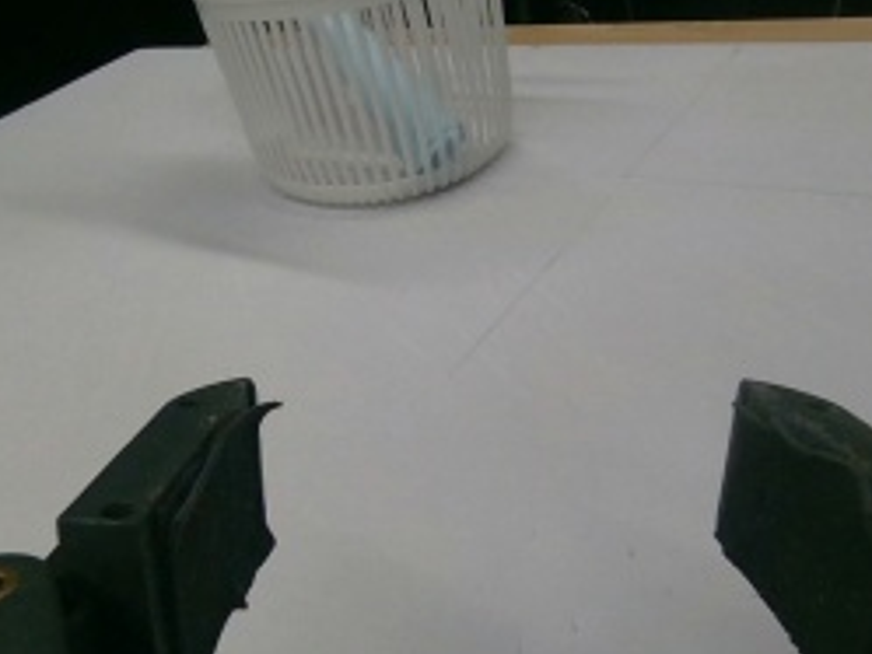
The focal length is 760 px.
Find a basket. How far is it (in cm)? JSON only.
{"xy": [365, 71], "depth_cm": 29.4}
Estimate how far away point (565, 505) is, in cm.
18.6
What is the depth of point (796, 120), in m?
0.314
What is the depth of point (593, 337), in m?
0.233
